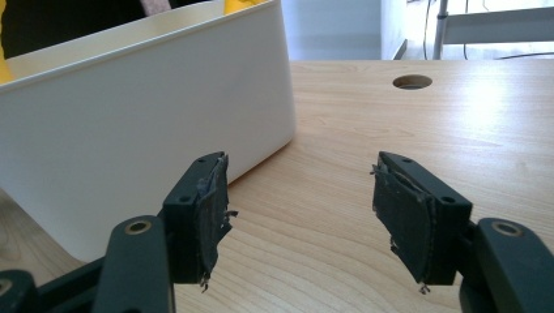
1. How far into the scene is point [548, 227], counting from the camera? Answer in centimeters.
About 19 cm from the camera.
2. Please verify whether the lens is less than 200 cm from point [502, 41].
Yes
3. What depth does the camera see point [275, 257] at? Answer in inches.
Looks like 8 in.
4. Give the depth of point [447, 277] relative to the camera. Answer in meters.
About 0.07 m from the camera.
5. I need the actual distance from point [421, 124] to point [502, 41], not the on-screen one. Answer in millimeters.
Close to 1424 mm.
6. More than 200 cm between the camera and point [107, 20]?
No
